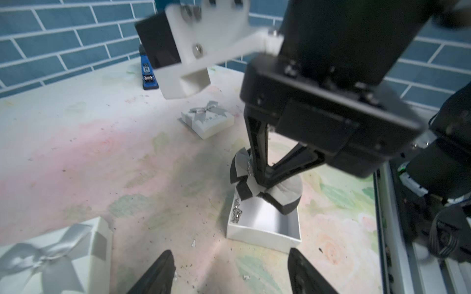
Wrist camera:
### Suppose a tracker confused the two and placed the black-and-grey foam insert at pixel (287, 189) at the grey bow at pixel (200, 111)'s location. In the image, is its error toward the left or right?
left

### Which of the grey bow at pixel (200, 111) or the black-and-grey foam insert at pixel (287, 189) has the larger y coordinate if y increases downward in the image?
the black-and-grey foam insert

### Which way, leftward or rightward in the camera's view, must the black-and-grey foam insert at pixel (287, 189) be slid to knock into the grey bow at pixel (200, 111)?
leftward

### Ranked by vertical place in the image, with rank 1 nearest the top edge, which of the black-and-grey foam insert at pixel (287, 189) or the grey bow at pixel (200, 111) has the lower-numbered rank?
the grey bow

